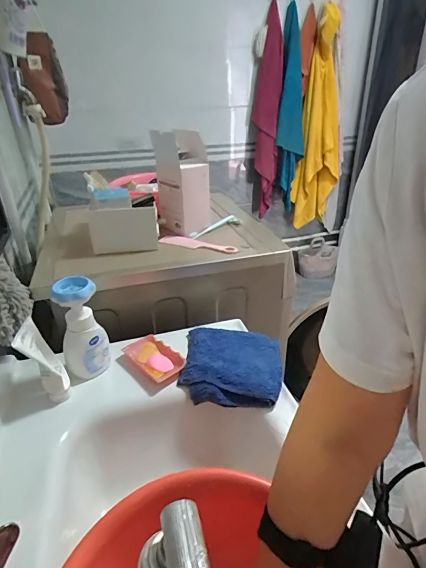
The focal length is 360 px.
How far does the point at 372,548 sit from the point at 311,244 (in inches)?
100.80

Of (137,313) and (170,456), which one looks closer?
(170,456)

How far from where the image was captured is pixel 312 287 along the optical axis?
102.91 inches

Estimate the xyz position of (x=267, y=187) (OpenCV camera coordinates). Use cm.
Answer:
(35.3, -62.9, 233.1)

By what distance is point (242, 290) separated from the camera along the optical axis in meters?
0.902

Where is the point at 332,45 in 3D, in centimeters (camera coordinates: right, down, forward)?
(68.4, -136.7, 205.5)

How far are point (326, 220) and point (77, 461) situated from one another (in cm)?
249.5

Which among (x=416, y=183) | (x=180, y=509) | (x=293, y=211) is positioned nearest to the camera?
(x=416, y=183)

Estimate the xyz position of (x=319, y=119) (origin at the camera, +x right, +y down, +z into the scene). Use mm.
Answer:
(645, -995, 2175)

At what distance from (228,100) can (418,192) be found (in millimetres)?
2687

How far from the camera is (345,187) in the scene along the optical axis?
8.626 ft

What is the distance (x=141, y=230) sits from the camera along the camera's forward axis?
2.853 feet

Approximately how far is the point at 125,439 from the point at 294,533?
381mm

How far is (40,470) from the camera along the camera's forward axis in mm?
555

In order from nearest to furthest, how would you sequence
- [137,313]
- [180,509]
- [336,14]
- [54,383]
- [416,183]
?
1. [416,183]
2. [180,509]
3. [54,383]
4. [137,313]
5. [336,14]

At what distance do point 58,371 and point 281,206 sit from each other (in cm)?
211.7

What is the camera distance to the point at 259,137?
2.136 meters

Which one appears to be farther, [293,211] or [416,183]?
[293,211]

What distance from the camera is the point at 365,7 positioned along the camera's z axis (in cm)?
208.8

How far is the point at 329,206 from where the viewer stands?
104.16 inches

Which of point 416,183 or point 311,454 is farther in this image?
point 311,454

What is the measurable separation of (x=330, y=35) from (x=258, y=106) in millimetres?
576

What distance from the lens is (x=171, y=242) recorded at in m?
0.946
